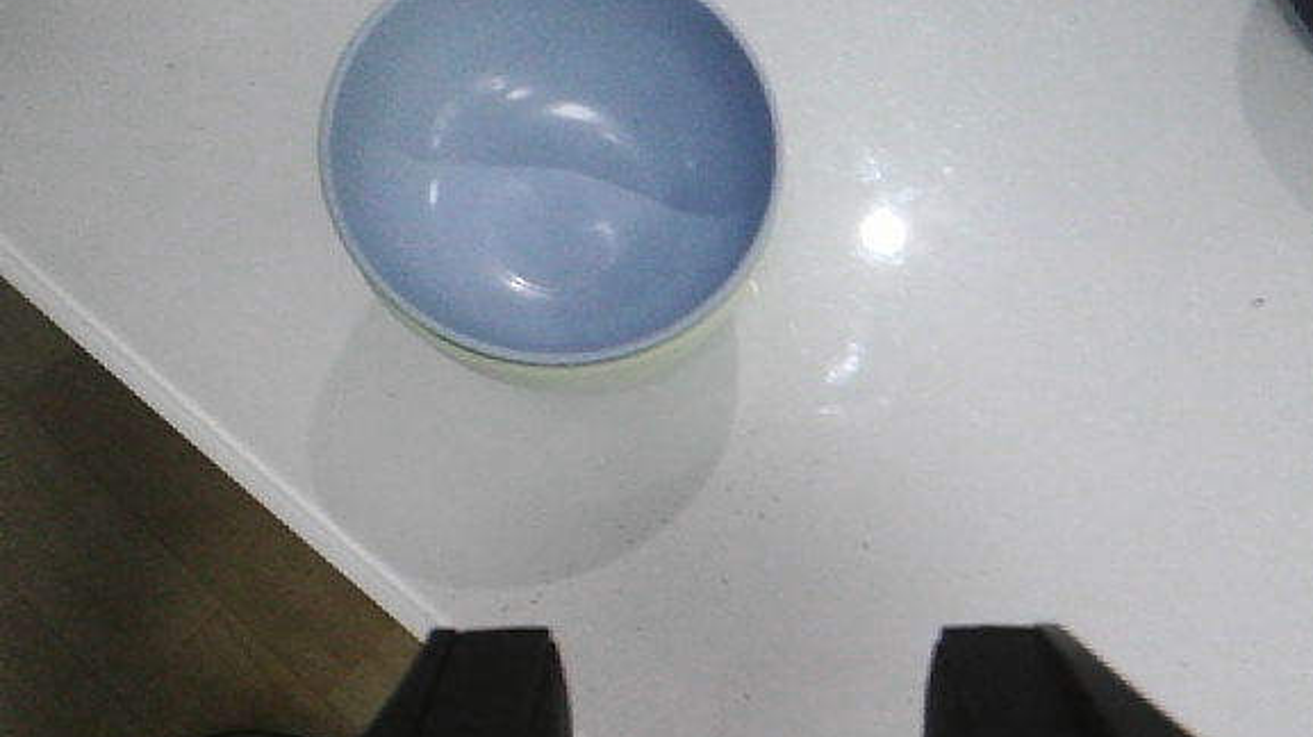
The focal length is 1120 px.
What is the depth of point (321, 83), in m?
0.434
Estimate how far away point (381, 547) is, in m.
0.364
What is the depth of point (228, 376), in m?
0.386
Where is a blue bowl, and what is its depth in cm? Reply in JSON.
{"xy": [549, 151], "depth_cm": 39.0}
